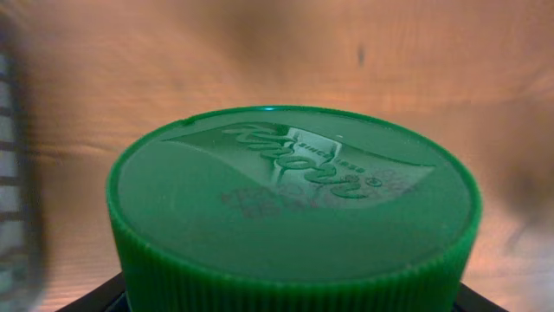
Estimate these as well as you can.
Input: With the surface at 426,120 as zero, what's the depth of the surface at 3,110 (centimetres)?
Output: Roughly -8.8 cm
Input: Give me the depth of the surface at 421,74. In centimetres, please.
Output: Roughly 40.2 cm
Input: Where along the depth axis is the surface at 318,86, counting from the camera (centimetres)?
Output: Roughly 38.6 cm
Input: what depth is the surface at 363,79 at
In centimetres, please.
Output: Roughly 39.2 cm
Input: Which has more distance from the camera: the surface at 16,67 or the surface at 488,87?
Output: The surface at 488,87
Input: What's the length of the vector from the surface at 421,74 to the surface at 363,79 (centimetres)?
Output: Roughly 8.9 cm
